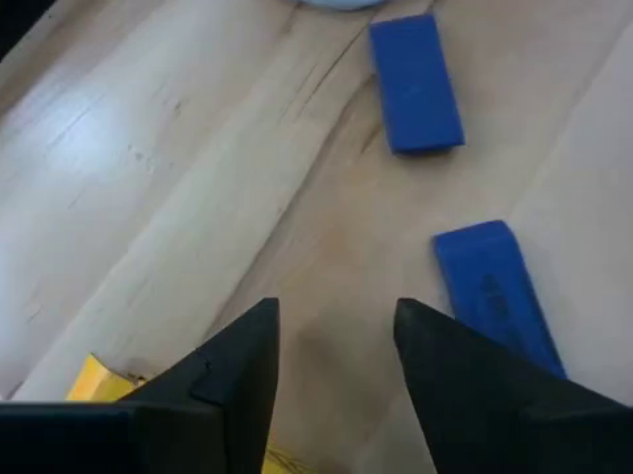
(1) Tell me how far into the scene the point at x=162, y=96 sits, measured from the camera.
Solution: 14.8 centimeters.
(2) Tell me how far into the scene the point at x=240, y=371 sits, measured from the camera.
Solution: 6.7 centimeters.
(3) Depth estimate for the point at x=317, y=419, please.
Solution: 10.1 centimeters.
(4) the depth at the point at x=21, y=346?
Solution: 12.3 centimeters.
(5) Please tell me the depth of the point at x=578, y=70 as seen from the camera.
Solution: 12.1 centimeters.
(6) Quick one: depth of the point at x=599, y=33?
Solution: 12.4 centimeters.
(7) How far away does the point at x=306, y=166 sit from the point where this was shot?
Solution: 12.7 centimeters.
